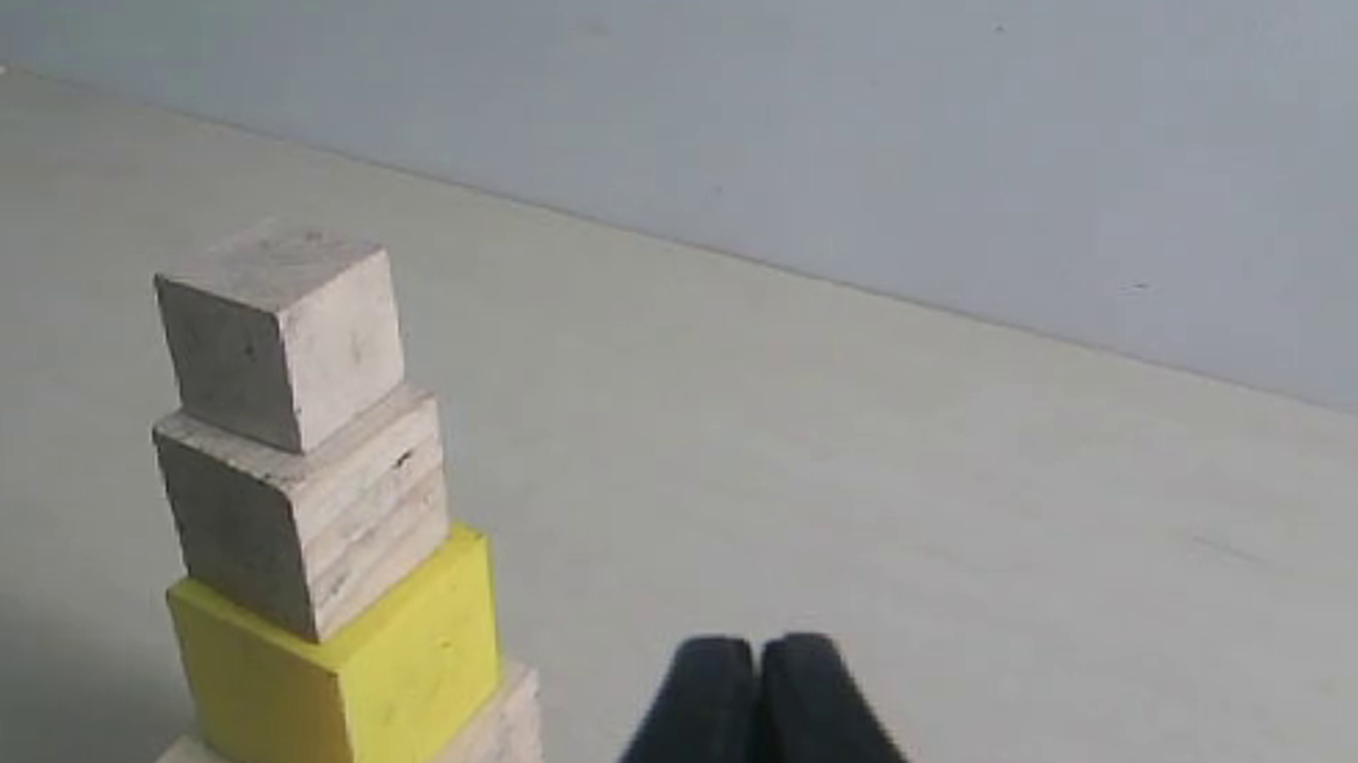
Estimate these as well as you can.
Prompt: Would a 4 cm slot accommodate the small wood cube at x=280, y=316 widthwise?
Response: No.

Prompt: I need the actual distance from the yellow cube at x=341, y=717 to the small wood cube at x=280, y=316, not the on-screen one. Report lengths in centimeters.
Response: 10.8

